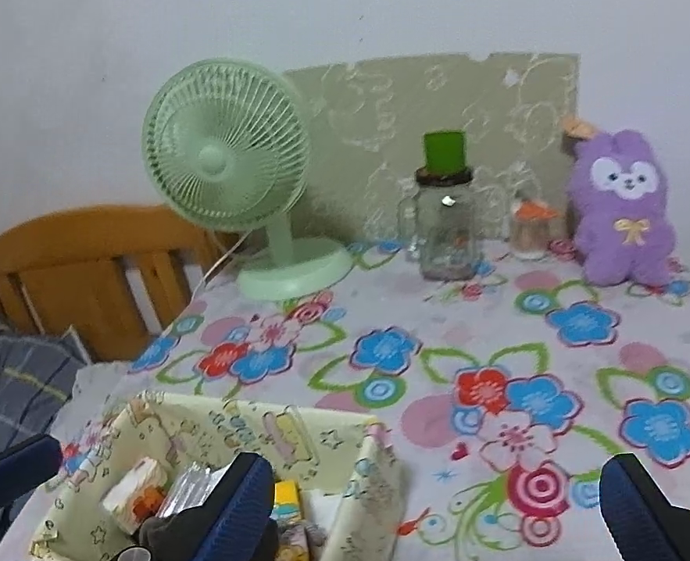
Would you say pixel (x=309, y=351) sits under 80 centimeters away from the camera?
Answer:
Yes
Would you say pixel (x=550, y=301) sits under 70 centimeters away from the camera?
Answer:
Yes
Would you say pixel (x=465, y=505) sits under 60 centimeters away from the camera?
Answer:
Yes
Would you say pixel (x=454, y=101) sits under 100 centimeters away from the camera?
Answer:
Yes
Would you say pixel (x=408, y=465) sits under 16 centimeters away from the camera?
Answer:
No
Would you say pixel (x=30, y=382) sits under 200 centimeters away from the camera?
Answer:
Yes
